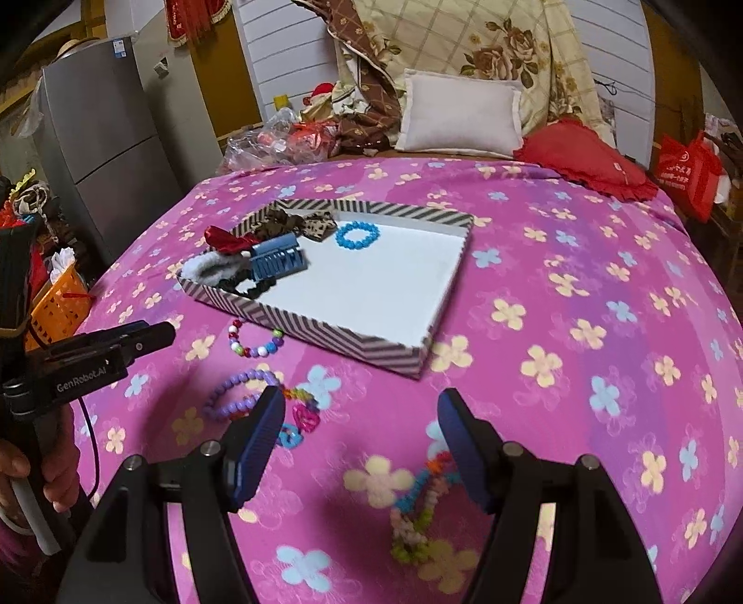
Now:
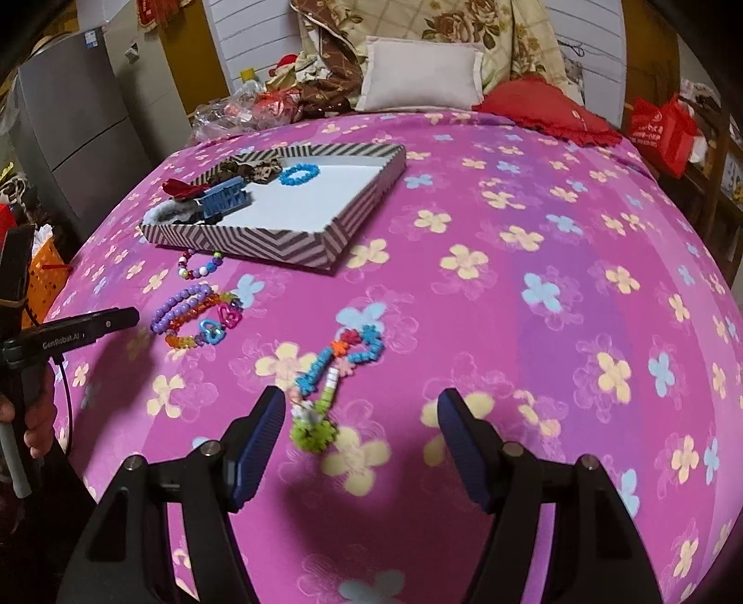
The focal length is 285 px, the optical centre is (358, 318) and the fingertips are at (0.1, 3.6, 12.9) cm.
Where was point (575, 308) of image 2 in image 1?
[630, 410]
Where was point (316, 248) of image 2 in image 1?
[410, 359]
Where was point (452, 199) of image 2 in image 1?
[523, 285]
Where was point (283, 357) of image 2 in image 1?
[374, 472]
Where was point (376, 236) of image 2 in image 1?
[457, 332]
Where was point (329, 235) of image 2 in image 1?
[425, 347]
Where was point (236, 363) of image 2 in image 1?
[320, 474]
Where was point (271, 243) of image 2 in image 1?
[354, 343]
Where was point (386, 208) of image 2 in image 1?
[461, 294]
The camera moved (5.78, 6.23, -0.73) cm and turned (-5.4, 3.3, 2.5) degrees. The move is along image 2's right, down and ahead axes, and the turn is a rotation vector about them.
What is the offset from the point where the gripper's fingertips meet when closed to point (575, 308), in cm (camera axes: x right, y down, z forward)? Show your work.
Same point in image 1: (630, 410)
Lens distortion: too large to triangulate
Estimated depth ≈ 17.6 cm
Right of the camera ≈ 17.1 cm
Down from the camera ≈ -0.7 cm
Offset = (right, down, depth) - fingertips = (17.1, -0.7, 17.6) - (0.1, 3.6, 12.9) = (17.0, -4.3, 4.7) cm
Between the fingers? no
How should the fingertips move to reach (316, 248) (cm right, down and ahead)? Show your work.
Same point in image 1: (410, 359)
Lens distortion: small
Corrected for the turn = (410, 359) rotated by (5.4, -3.3, -2.5) degrees = (394, 330)
Shift in y = 330 - 248 = 82 px
Pixels from centre = 330 - 318 = 12 px
Depth = (focal length * move down - pixels from centre * move ahead) / shift = (285 * 6.23 - 12 * (-0.73)) / 82 = (1775.55 - (-8.76)) / 82 = 1784.31 / 82 = 21.8 cm
Right of the camera ≈ -3.3 cm
Down from the camera ≈ -5.5 cm
Offset = (right, down, depth) - fingertips = (-3.3, -5.5, 21.8) - (0.1, 3.6, 12.9) = (-3.4, -9.1, 8.9) cm
Between the fingers? no
